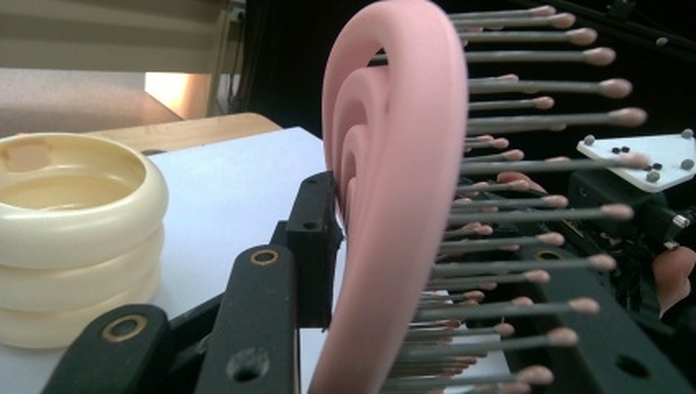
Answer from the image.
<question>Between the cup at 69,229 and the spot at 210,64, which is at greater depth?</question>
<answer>The spot at 210,64</answer>
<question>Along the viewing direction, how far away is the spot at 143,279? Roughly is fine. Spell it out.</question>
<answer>Two hundred thirty millimetres</answer>
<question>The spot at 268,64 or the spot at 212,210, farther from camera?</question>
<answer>The spot at 268,64</answer>
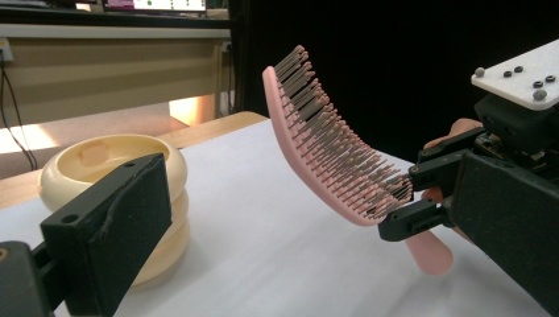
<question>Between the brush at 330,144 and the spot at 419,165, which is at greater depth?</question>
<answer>The spot at 419,165</answer>
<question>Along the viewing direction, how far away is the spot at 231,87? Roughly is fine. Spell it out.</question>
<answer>One thousand nine hundred fifty-seven millimetres</answer>
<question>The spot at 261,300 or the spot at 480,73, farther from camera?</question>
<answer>The spot at 261,300</answer>
